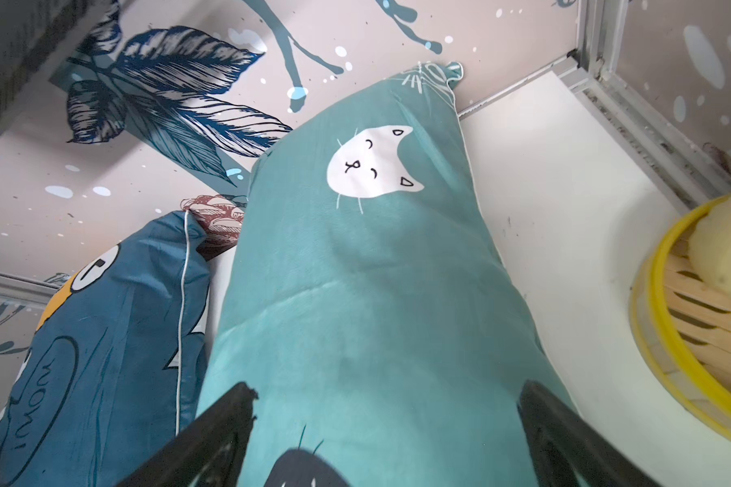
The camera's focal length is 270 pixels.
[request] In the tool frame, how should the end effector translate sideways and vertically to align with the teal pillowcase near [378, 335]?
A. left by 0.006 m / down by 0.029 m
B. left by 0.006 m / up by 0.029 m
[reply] A.
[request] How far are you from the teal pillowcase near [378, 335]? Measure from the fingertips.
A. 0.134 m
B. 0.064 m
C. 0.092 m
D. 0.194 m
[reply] B.
